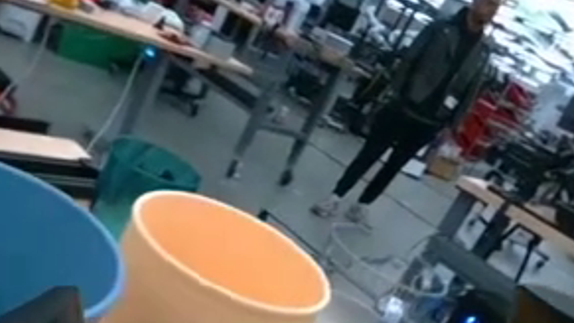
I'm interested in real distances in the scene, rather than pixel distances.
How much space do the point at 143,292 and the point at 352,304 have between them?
139mm

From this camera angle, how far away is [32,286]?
178 millimetres

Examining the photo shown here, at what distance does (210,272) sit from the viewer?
28.3 centimetres

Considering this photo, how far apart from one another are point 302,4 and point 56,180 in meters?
3.357

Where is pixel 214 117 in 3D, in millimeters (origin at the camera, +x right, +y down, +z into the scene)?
(-594, -348, 5080)

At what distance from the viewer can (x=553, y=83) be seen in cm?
438.5

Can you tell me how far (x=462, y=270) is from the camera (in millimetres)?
2822

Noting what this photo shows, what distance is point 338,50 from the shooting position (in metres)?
4.296

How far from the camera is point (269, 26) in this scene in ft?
13.067

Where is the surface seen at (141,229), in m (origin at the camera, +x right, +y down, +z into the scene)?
(-0.053, 0.025, 0.224)

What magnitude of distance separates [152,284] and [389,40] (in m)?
4.796

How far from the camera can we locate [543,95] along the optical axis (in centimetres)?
442.5

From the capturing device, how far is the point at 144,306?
0.719ft

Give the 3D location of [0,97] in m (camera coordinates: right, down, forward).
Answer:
(-1.286, -0.288, 2.769)

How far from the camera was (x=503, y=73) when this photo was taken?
460.7cm
